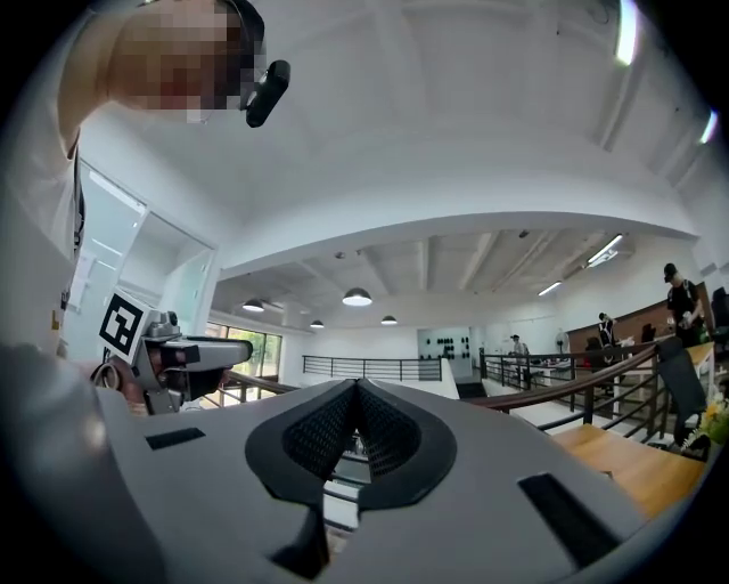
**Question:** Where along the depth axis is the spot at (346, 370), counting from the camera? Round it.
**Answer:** approximately 729 centimetres

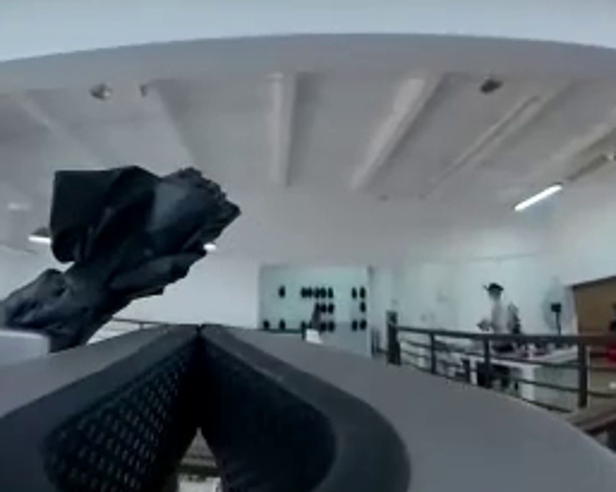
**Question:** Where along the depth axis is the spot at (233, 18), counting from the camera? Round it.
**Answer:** approximately 105 centimetres

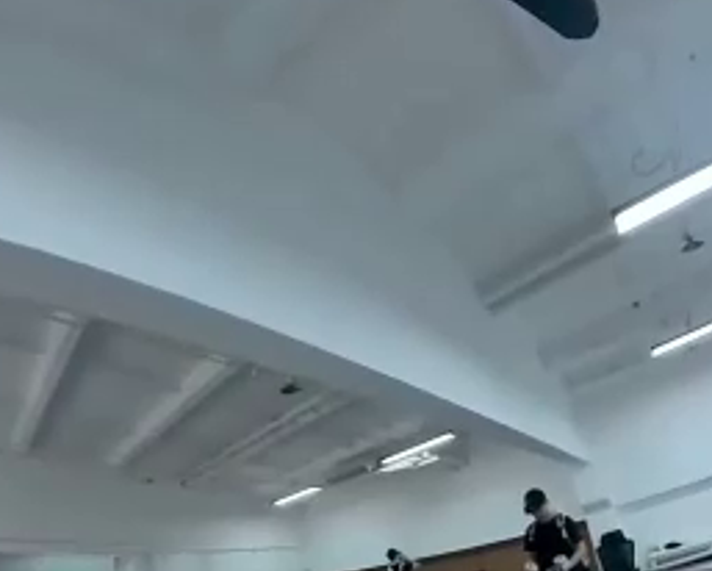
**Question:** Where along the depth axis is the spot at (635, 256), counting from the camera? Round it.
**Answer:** approximately 409 centimetres

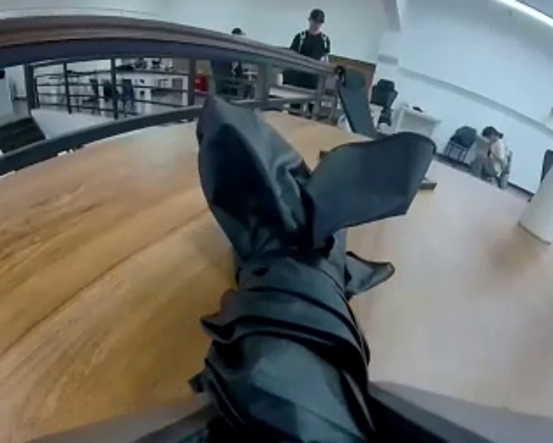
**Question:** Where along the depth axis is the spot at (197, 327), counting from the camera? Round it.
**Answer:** approximately 17 centimetres

